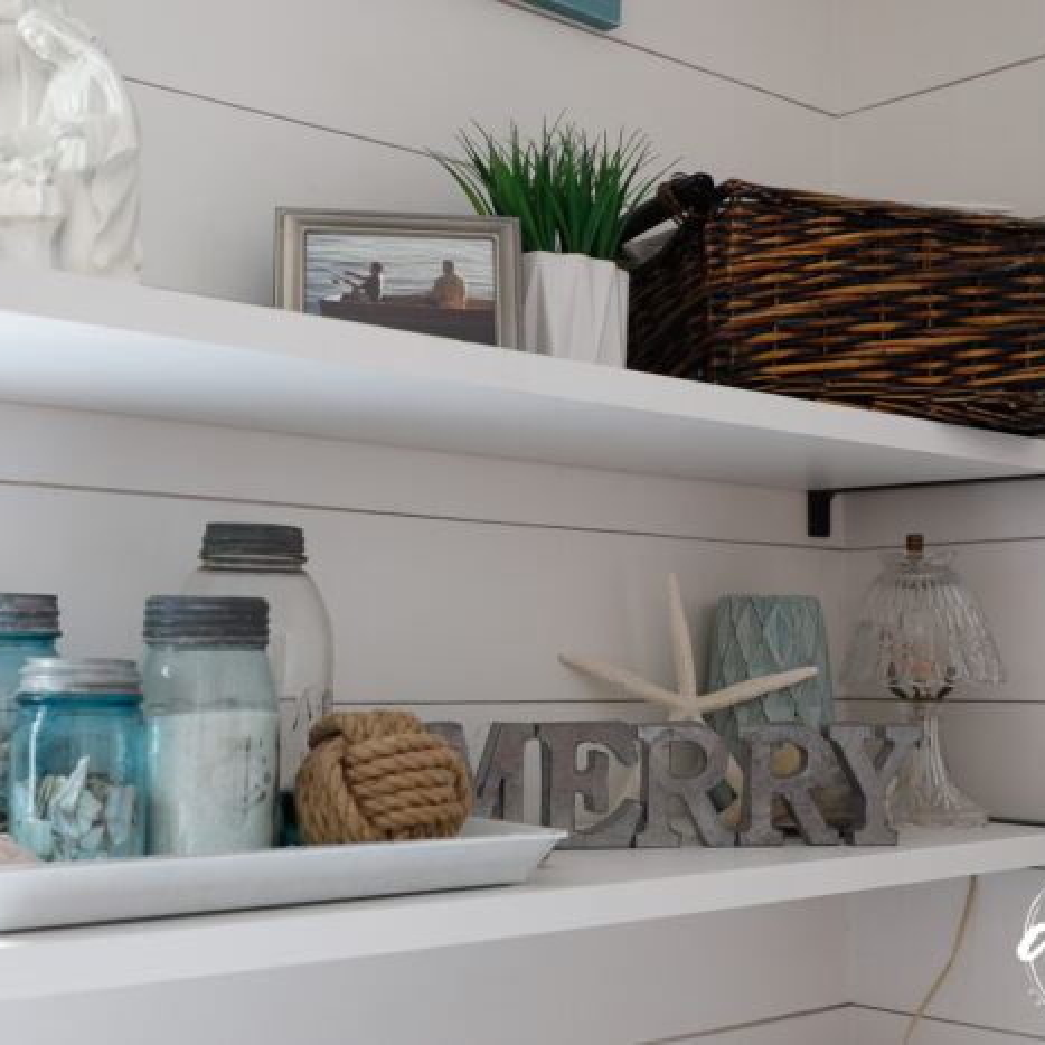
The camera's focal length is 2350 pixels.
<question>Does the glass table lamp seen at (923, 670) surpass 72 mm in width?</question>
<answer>Yes</answer>
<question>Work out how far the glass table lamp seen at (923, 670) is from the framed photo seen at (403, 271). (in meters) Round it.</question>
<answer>Around 0.60 m</answer>
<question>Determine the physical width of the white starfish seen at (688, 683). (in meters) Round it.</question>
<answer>Around 0.20 m</answer>
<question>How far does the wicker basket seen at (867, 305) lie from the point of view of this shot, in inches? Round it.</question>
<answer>Around 72 in</answer>
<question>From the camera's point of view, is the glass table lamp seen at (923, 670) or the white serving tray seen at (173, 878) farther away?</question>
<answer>The glass table lamp</answer>
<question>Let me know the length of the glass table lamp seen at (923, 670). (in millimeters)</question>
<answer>Around 245 mm</answer>
